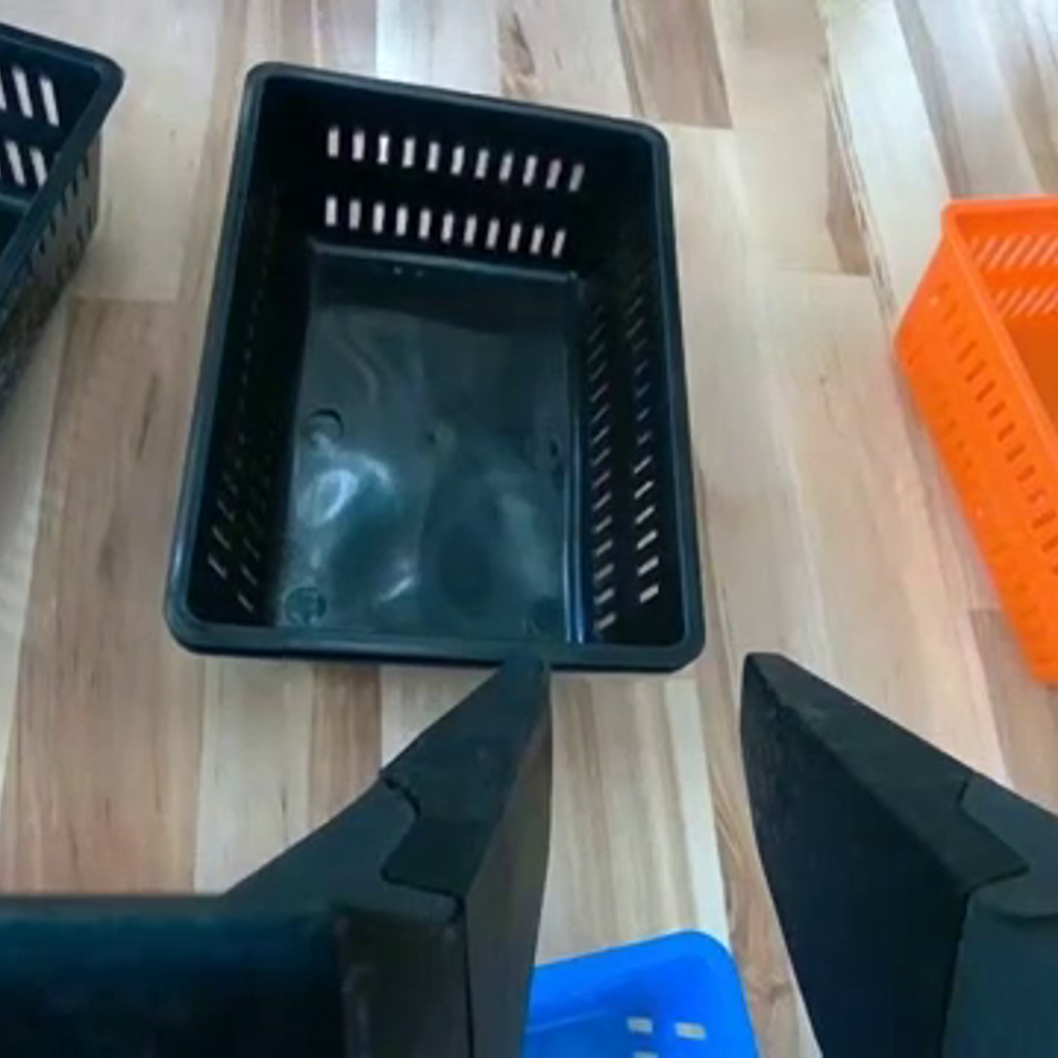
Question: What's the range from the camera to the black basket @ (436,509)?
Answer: Measured from the camera, the black basket @ (436,509) is 27.1cm away.

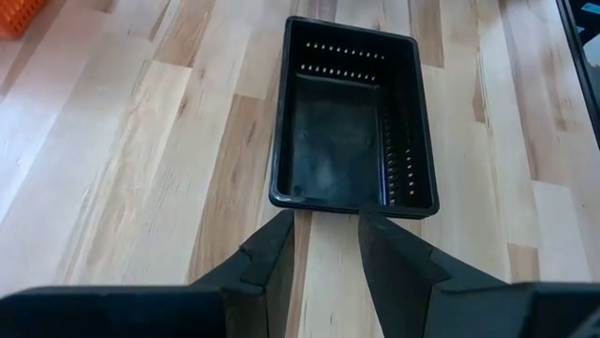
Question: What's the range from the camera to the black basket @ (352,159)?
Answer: Measured from the camera, the black basket @ (352,159) is 27.8cm away.

